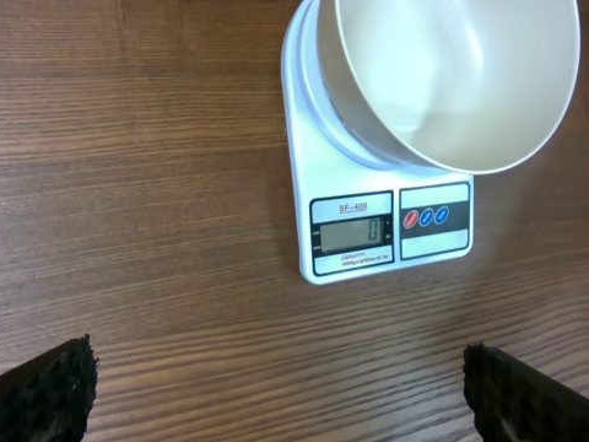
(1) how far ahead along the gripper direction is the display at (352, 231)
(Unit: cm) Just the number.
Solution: 18.2
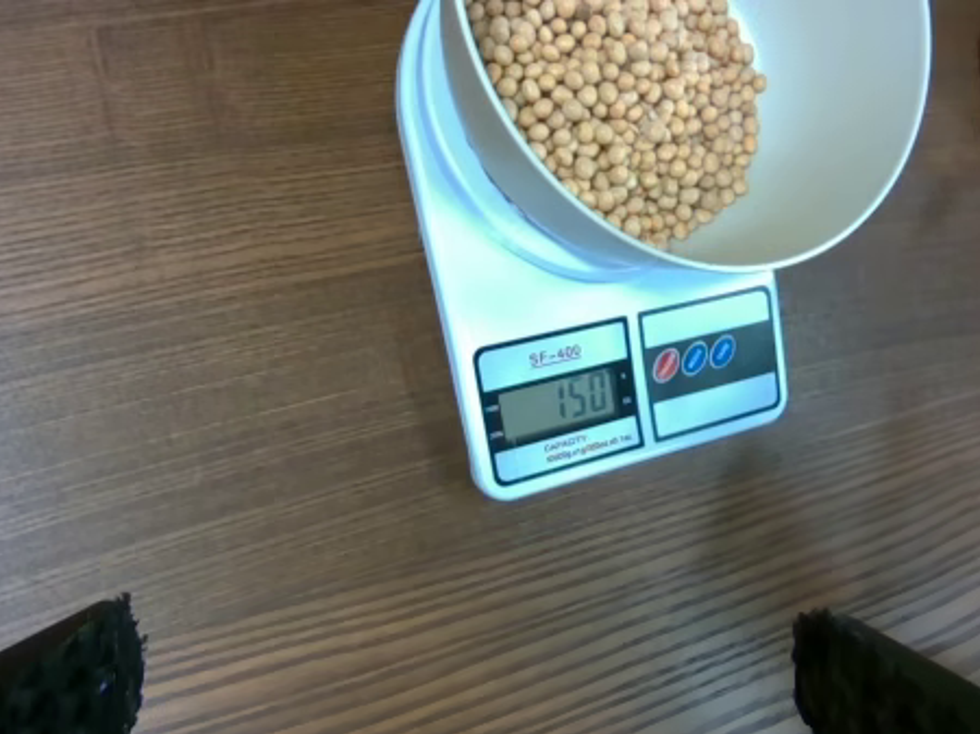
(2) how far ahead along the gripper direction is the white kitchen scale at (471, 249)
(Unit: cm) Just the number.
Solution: 19.1
